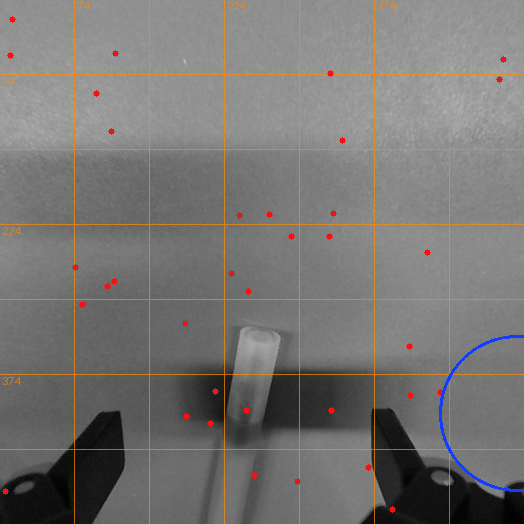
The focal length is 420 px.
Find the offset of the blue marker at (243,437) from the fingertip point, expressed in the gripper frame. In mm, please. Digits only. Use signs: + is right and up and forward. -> -1, -5, -6
